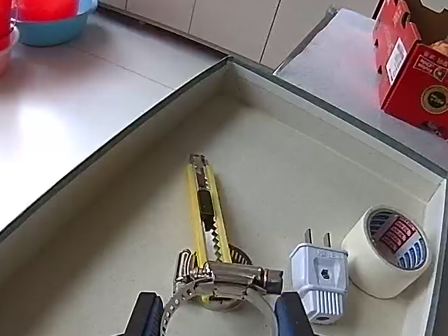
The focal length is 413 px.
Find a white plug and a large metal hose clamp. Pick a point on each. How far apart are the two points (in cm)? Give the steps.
White plug: at (320, 281), depth: about 21.1 cm
Large metal hose clamp: at (219, 324), depth: about 20.0 cm
Offset in the image plane: about 5.7 cm
Depth offset = 21.1 - 20.0 = 1.1 cm
Total distance = sqrt(offset in the image plane^2 + depth offset^2) = sqrt(5.7^2 + 1.1^2) = 5.8 cm
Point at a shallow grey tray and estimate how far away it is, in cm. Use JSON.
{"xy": [67, 199], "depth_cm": 20.7}
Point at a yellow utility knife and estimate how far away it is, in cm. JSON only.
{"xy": [203, 207], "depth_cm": 22.6}
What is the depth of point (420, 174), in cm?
29.6
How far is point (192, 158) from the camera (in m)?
0.271
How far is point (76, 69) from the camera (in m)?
1.227
